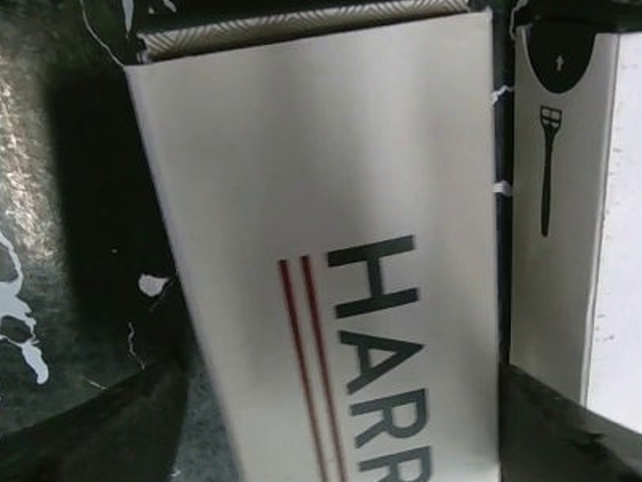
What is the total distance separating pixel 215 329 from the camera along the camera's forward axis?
0.370ft

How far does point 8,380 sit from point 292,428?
0.07 metres

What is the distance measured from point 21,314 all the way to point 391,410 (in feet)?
0.28

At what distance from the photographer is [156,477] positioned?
0.412 feet

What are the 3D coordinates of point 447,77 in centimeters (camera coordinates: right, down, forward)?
(2.0, -2.6, 10.2)

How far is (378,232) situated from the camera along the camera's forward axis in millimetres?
109

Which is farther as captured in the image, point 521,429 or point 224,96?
point 521,429

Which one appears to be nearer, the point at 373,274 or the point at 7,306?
the point at 373,274

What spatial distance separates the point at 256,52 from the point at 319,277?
0.04 metres

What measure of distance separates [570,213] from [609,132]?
2.0cm

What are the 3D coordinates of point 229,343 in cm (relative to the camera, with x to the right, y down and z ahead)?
(-1.7, 1.9, 11.4)

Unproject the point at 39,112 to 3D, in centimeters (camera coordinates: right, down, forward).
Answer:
(-5.5, -2.5, 12.6)

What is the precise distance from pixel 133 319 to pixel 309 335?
0.05 metres

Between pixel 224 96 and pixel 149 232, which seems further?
pixel 149 232

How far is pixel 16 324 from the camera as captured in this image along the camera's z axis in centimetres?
13.9

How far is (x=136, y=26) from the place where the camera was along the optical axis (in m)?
0.12

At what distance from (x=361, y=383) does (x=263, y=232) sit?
36 mm

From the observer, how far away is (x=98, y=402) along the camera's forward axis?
0.11m

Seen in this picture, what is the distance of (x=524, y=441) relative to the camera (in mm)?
118

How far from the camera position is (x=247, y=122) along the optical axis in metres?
0.10

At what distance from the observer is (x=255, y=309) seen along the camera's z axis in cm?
11.2
